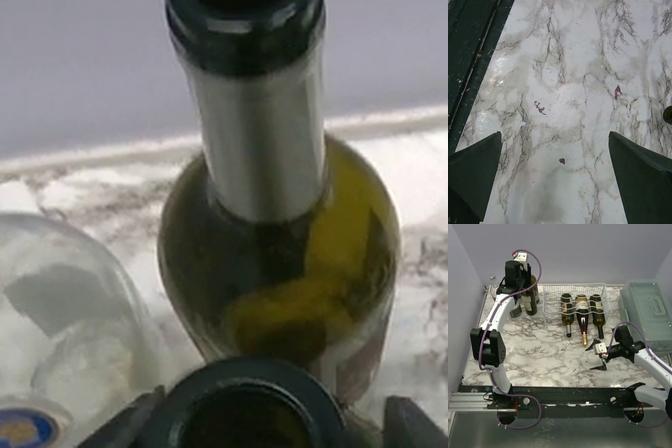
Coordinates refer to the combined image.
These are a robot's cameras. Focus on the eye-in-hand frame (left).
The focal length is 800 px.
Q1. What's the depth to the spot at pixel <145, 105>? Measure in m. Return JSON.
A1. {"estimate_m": 0.457}

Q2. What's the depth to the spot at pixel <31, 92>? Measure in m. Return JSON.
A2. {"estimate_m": 0.442}

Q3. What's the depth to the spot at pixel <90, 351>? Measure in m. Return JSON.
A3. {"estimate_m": 0.274}

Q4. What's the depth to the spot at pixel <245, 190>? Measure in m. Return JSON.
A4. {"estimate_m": 0.188}

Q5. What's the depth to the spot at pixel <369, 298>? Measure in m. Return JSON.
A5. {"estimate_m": 0.226}

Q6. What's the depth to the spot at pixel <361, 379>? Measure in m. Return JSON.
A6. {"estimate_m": 0.286}

